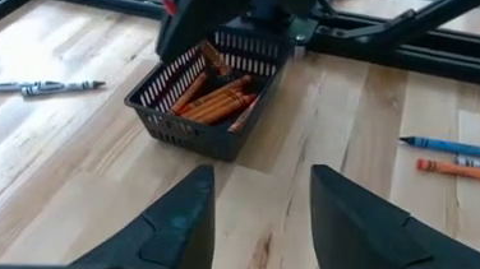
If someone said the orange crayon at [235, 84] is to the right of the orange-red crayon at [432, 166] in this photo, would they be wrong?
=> yes
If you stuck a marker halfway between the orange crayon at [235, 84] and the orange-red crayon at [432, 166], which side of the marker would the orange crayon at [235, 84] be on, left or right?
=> left
